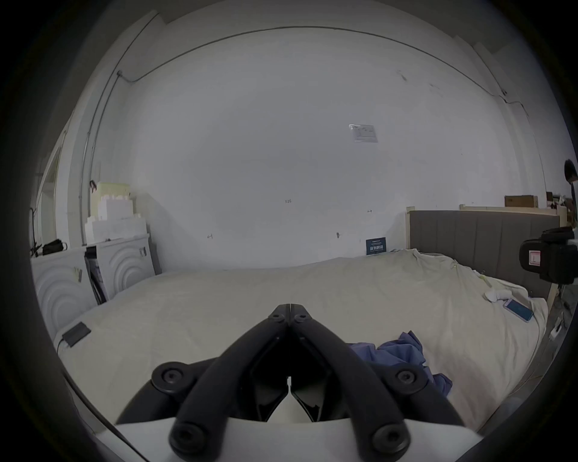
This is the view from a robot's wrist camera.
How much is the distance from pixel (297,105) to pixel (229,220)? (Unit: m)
1.07m
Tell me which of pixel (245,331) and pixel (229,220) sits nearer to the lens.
Pixel (245,331)
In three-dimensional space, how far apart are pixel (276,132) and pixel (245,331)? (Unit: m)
1.28m
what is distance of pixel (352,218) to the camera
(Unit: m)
1.22m
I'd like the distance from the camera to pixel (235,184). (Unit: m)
1.21m
